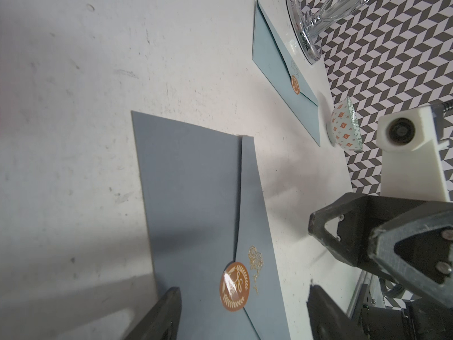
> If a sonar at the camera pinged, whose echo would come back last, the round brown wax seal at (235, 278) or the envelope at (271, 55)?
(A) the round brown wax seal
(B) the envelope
B
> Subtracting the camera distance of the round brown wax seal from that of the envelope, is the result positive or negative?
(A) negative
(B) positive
B
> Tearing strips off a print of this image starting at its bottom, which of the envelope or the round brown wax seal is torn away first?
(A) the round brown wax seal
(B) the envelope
A
